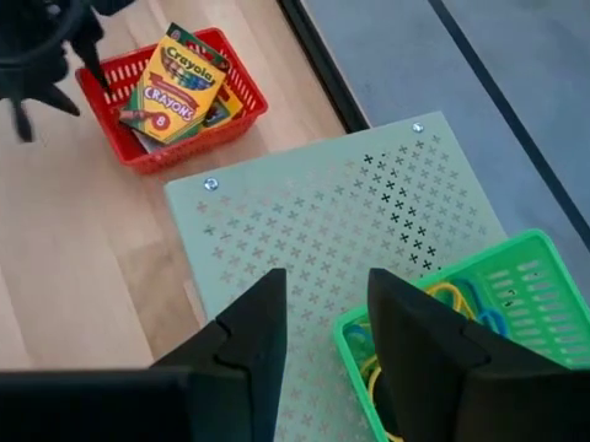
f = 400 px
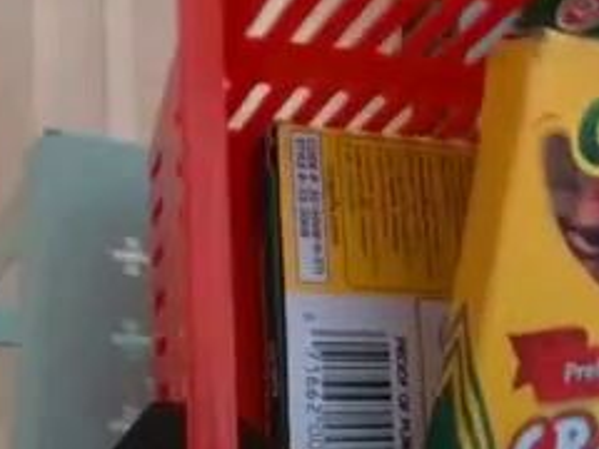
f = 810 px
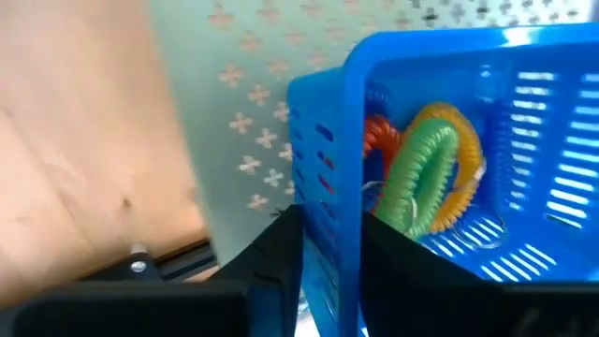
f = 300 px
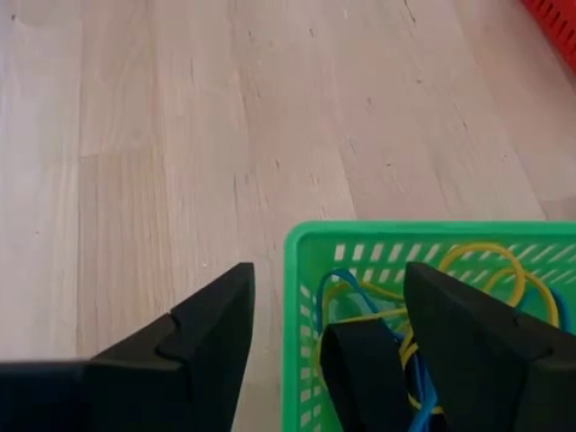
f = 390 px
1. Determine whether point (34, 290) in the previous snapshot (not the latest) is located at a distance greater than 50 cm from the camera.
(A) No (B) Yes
A
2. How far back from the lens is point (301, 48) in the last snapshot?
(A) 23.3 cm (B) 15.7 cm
A
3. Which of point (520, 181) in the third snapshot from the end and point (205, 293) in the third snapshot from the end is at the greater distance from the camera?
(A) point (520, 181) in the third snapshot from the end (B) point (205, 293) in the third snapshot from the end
A
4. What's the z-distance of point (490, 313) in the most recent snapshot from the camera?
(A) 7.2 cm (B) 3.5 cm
A
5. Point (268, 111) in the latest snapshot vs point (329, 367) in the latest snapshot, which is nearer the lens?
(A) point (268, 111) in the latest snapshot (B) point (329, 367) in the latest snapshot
B
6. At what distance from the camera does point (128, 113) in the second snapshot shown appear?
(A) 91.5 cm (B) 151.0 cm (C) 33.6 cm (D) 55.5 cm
C
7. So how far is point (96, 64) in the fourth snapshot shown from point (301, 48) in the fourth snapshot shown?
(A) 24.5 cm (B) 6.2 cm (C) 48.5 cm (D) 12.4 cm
D
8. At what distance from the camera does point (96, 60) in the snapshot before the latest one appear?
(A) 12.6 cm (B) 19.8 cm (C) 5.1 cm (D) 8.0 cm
B
